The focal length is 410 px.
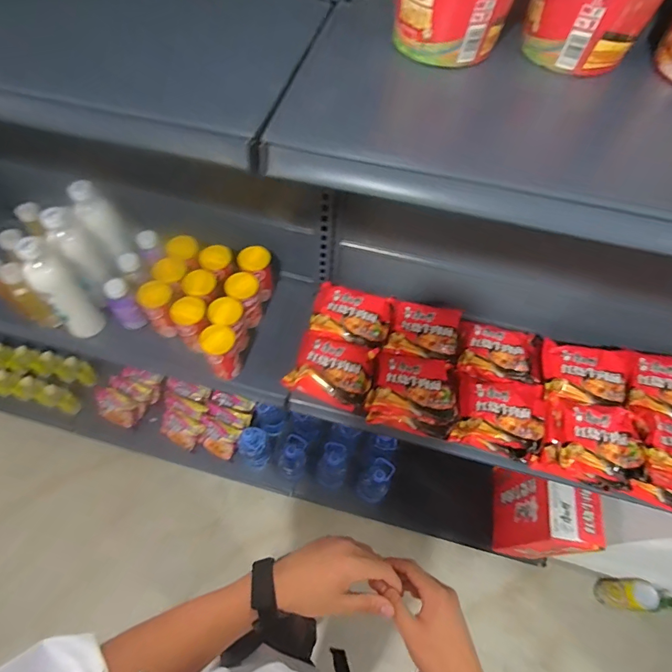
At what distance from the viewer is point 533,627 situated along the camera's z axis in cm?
130.7

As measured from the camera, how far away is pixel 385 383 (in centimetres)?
79.2

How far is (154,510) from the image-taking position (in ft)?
4.766

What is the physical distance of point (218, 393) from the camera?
1467 millimetres

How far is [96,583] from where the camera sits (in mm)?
1286

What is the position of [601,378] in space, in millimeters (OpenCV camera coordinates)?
(502, 82, 786)

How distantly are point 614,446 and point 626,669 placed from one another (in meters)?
1.007

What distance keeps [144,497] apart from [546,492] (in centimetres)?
136.6

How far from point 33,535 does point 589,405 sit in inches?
70.58

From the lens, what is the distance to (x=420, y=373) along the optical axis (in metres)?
0.810

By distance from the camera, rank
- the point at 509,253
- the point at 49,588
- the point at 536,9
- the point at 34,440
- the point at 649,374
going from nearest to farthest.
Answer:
the point at 536,9
the point at 649,374
the point at 509,253
the point at 49,588
the point at 34,440

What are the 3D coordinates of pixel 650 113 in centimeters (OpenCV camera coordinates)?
(34.3, -24.2, 47.1)

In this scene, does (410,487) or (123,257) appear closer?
(123,257)

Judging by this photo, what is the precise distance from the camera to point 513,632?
1312 mm

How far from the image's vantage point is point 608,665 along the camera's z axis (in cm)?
121.3

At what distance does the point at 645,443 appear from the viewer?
2.374 ft

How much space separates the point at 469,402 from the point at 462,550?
917 millimetres

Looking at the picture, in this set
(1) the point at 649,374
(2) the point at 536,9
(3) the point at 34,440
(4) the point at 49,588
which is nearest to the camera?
(2) the point at 536,9

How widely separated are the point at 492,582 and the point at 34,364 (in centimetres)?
184.6

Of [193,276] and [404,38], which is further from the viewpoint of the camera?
[193,276]

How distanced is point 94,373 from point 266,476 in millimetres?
778

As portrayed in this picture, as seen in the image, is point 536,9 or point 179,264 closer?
point 536,9

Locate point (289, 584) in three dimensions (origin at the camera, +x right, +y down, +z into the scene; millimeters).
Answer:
(-51, 273, 433)
